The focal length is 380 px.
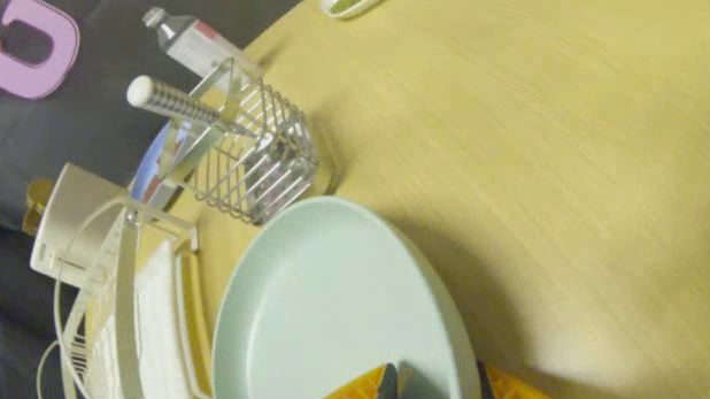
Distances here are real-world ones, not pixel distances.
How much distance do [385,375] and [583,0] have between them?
32.7 centimetres

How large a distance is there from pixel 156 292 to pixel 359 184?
10.33 inches

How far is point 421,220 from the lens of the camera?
0.202m

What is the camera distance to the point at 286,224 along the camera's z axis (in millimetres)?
214

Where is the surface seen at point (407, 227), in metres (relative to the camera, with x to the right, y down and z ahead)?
(0.028, 0.017, 0.205)

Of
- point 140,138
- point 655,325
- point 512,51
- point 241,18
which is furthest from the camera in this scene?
point 140,138

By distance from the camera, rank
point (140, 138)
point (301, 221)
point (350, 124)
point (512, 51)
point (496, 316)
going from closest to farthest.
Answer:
point (496, 316)
point (301, 221)
point (512, 51)
point (350, 124)
point (140, 138)

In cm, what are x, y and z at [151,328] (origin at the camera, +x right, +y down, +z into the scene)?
(-21.8, 14.0, 32.5)

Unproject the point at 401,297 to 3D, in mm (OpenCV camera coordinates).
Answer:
(19, 49, 159)

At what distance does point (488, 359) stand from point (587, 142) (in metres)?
0.134

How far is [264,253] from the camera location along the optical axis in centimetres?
23.0

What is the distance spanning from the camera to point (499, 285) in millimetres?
156

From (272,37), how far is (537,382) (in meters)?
0.643

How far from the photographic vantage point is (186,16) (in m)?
0.398

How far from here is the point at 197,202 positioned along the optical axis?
410mm

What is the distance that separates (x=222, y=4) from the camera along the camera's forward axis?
0.654 m

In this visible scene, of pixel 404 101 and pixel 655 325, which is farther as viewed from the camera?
pixel 404 101

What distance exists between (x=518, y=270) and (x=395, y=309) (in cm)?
5.9

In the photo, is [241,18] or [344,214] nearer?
[344,214]

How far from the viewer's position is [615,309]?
0.119 metres

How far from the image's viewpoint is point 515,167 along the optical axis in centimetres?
18.4

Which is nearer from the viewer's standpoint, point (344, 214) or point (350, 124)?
point (344, 214)

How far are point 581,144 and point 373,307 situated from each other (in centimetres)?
14.2
